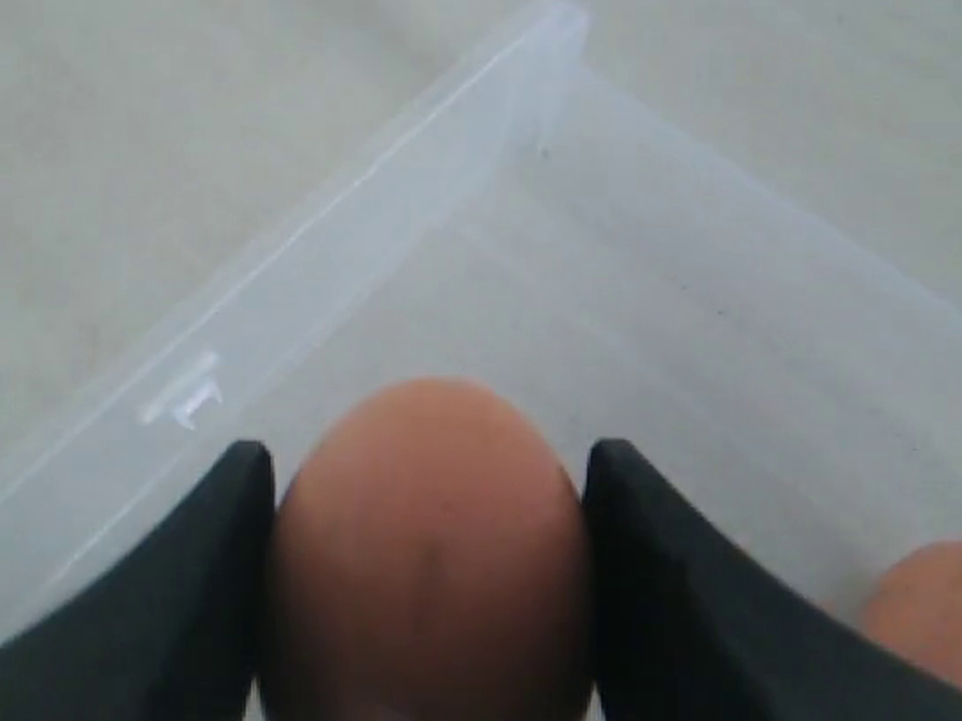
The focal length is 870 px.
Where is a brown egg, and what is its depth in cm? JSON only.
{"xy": [432, 573], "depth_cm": 9.0}
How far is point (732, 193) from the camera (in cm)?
33.7
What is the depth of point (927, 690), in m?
0.07
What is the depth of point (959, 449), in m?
0.29
